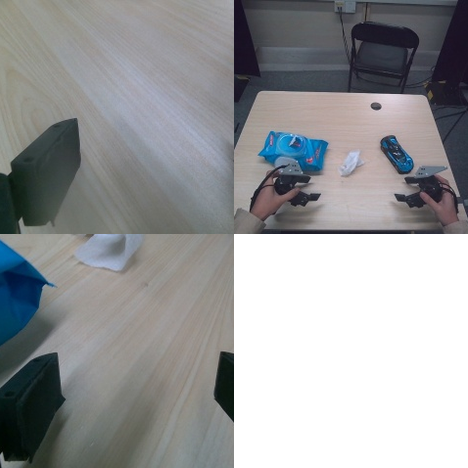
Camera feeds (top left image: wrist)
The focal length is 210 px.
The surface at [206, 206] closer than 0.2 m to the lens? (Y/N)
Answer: Y
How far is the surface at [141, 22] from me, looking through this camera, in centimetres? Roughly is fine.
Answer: 17
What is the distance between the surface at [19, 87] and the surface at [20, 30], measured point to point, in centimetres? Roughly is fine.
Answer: 7
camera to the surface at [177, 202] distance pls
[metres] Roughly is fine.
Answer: 0.10
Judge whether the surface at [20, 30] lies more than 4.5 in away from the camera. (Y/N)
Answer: Y
